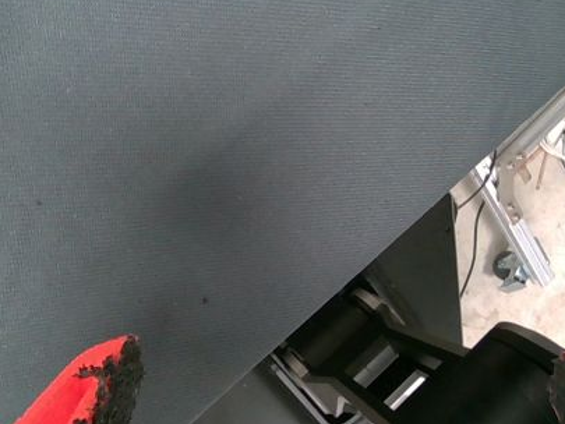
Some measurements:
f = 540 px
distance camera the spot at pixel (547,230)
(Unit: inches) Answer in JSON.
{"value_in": 57.5}
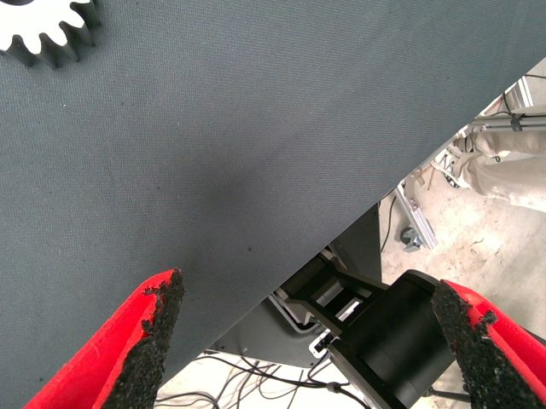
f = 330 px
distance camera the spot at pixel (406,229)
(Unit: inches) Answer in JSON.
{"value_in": 54.6}
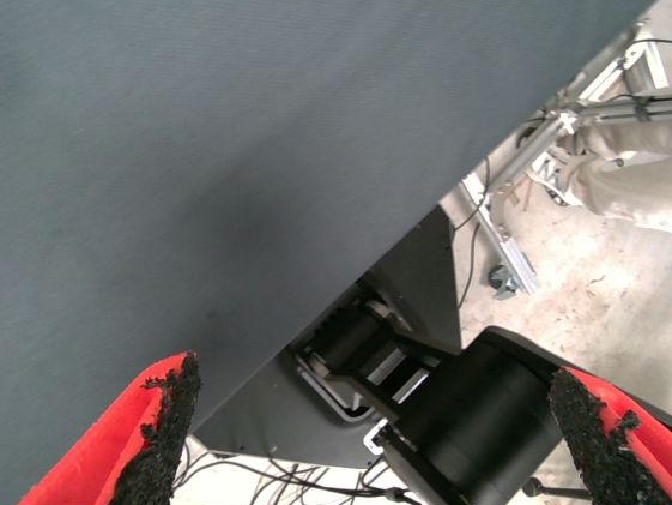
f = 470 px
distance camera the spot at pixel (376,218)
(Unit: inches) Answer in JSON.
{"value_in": 7.2}
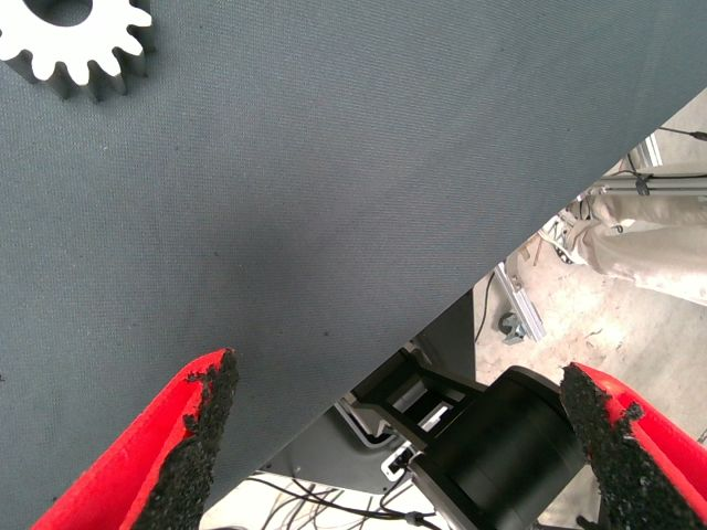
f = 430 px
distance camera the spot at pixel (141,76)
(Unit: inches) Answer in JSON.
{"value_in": 5.3}
